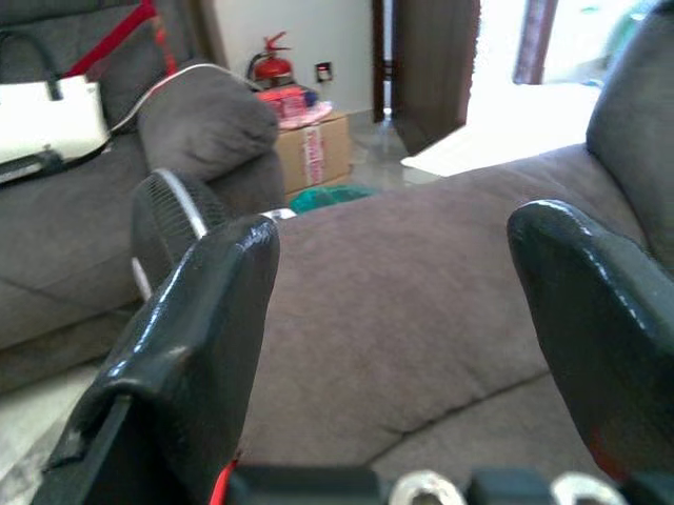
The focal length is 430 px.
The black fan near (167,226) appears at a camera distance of 24.0 in.
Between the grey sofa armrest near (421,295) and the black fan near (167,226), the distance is 14.9 in.
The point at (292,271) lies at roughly 17.2 in from the camera.
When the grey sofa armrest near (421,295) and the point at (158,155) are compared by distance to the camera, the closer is the grey sofa armrest near (421,295).
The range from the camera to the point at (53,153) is 37.1 in.
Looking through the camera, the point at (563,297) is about 3.1 in away.
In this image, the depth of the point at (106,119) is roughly 44.9 in.
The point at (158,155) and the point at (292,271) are 22.4 in apart.
